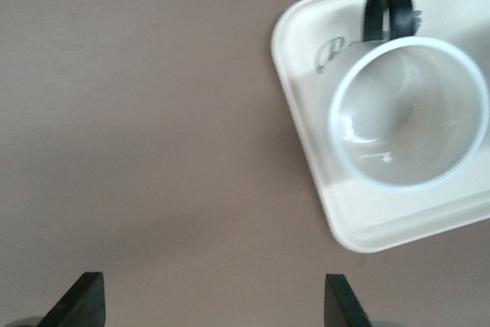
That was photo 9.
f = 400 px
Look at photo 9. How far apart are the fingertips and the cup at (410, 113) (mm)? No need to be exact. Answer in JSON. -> {"value_mm": 234}
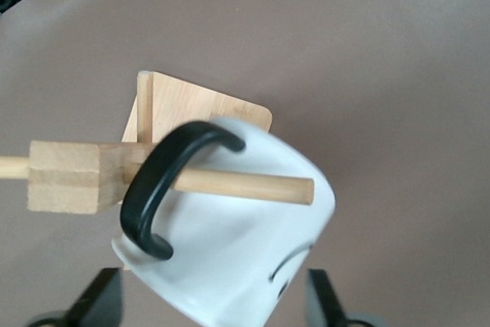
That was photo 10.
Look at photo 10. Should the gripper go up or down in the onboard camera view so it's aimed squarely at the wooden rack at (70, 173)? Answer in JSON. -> {"value": "up"}
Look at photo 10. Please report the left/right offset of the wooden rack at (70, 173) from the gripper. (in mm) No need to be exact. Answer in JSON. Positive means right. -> {"right_mm": -47}
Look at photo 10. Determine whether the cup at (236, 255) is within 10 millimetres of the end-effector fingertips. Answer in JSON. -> {"value": false}
